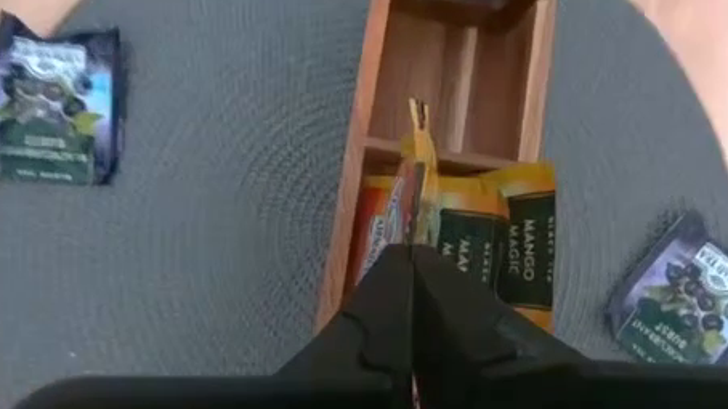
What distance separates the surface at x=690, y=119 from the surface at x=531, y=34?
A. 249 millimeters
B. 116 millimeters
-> B
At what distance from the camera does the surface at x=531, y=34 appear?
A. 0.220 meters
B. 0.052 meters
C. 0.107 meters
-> A
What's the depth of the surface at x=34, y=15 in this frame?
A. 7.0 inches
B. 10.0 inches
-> B
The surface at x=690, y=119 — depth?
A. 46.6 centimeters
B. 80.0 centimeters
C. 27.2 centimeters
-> C
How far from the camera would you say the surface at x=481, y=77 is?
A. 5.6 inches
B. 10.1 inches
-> B
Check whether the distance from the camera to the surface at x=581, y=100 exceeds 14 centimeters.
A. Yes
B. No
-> A
